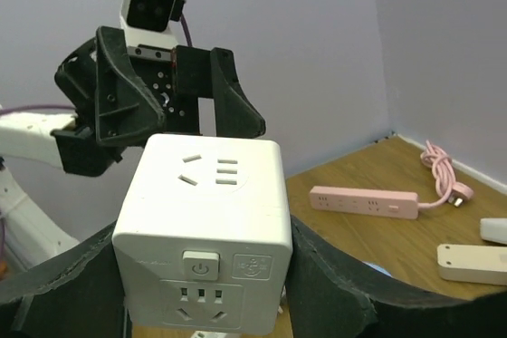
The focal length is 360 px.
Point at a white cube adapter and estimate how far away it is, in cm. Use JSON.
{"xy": [204, 219], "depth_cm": 11.7}
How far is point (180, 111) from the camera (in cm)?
35.9
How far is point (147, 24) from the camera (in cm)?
34.4
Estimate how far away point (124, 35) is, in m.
0.303
